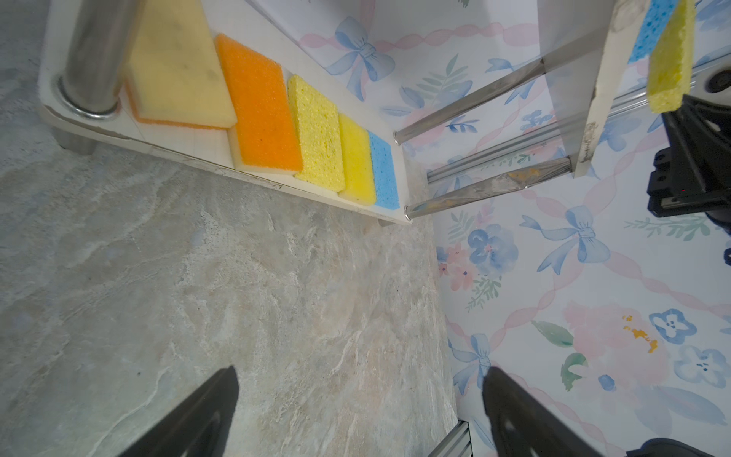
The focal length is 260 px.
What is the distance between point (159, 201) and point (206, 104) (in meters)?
0.102

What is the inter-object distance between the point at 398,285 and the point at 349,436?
279 millimetres

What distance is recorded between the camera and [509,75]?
16.89 inches

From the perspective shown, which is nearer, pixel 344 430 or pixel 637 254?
pixel 344 430

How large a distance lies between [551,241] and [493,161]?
28.8 centimetres

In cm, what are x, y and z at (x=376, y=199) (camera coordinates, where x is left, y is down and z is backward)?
(-2.7, -5.1, -39.8)

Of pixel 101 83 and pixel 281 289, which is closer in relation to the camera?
pixel 101 83

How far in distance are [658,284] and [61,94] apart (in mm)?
941

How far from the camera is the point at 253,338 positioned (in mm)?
289

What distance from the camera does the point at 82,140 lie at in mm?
200

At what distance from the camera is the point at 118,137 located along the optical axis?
17.9 cm

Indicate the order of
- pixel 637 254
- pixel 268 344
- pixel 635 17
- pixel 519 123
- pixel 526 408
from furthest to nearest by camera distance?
1. pixel 519 123
2. pixel 637 254
3. pixel 268 344
4. pixel 635 17
5. pixel 526 408

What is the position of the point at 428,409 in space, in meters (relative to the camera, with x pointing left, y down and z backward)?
(-0.153, 0.364, -0.570)

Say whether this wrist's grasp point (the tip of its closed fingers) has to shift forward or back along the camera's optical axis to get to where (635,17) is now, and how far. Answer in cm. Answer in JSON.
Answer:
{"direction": "forward", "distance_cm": 4.0}

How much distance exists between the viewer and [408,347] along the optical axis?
0.552 meters

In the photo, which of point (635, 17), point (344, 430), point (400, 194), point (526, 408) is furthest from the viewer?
point (400, 194)

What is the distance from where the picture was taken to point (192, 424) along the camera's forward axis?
6.9 cm

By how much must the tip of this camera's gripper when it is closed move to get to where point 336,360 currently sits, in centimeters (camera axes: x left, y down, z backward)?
(3.4, 12.4, -28.7)

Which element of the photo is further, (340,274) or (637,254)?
(637,254)

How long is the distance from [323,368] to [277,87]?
33.6cm

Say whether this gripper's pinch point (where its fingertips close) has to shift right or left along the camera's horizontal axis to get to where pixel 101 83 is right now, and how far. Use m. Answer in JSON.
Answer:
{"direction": "left", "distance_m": 0.148}

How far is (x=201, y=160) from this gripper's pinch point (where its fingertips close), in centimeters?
21.4

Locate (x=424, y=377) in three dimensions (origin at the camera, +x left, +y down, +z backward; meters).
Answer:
(-0.148, 0.304, -0.581)

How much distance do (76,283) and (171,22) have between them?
7.85 inches

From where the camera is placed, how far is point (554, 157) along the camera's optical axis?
72.8 cm

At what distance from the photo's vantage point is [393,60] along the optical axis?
1.751 ft

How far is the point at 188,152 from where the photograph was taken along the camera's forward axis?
210 millimetres
